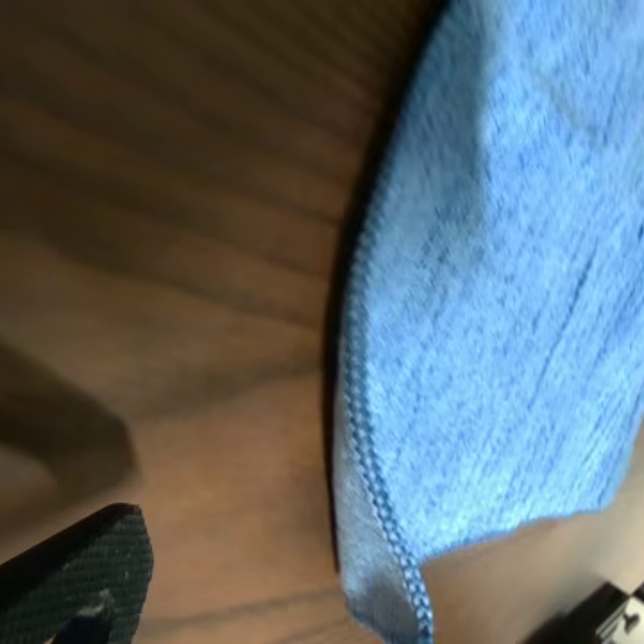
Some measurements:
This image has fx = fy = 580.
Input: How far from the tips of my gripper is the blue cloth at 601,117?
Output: Estimated at 0.150 m.
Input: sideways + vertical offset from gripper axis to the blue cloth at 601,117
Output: You'd move 0.064 m to the right and 0.050 m up.
